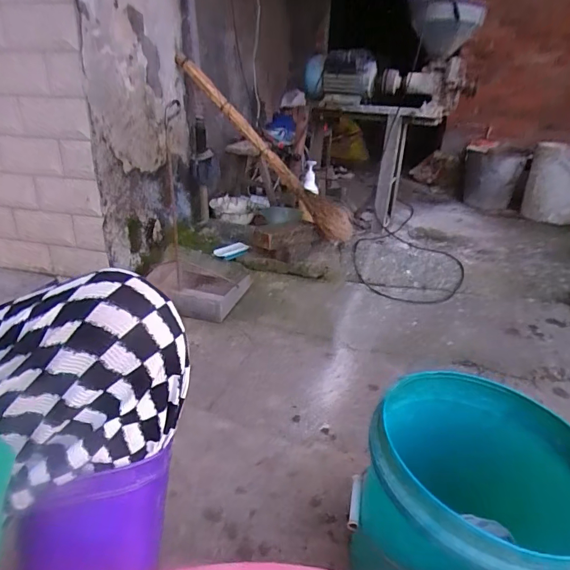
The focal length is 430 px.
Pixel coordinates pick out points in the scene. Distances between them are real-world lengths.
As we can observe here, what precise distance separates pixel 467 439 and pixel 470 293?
0.927 meters

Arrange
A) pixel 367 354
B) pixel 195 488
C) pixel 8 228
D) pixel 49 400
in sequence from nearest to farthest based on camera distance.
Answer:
1. pixel 49 400
2. pixel 195 488
3. pixel 367 354
4. pixel 8 228

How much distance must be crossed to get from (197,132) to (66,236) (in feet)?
2.090

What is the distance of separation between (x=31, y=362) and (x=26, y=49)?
1.071 meters

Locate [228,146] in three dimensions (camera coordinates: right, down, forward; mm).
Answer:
(-234, -577, 1774)

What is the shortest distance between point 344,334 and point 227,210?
3.062 ft

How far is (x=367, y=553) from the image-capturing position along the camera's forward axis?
2.004ft

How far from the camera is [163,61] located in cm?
144.0

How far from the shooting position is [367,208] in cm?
204.6

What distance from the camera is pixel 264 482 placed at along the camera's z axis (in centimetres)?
72.0

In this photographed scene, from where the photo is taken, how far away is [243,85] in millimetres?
1905

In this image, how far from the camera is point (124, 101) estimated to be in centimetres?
117.1

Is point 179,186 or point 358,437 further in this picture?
point 179,186

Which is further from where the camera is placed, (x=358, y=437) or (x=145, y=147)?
(x=145, y=147)

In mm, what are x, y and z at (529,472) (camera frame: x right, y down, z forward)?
(315, 241, 549)

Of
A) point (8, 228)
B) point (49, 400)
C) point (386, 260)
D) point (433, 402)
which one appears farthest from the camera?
point (386, 260)

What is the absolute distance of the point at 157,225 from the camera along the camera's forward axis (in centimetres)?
145.4

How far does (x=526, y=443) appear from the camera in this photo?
557mm

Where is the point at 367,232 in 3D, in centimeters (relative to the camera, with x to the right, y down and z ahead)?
(35.2, -22.4, 182.3)

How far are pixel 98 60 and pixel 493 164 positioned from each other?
1933 mm

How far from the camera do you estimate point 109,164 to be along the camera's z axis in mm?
1165

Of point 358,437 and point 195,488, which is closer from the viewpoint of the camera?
point 195,488

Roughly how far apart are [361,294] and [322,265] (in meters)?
0.167
